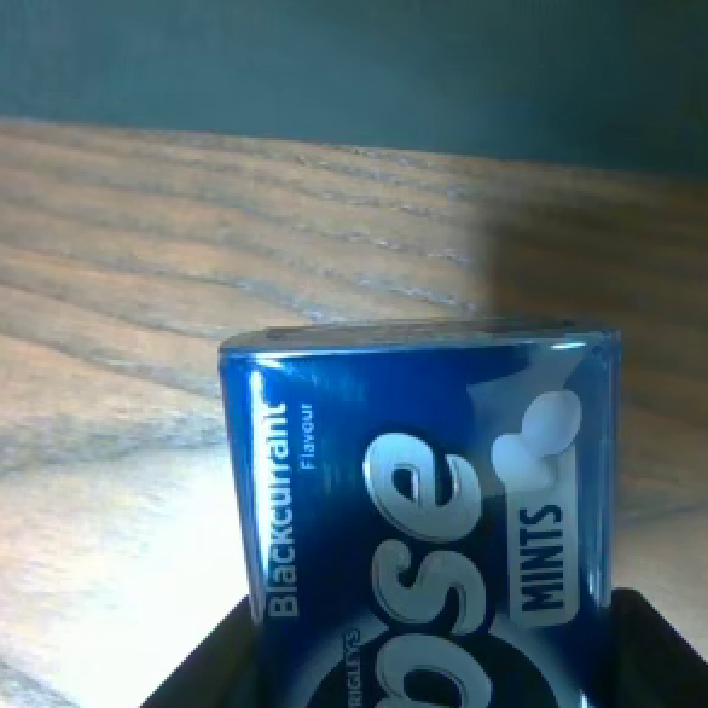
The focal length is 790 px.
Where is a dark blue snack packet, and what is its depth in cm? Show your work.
Pixel: (424, 431)
Edges: (250, 564), (610, 564)
Span in the image = 610 - 250 = 360 px
Actual span ≈ 3.5 cm
Distance from the camera = focal length · actual span / span in the image = 790 · 3.5 / 360 = 7.7 cm
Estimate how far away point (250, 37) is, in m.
0.102
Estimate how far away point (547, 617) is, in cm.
7.6
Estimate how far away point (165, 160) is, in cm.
16.1
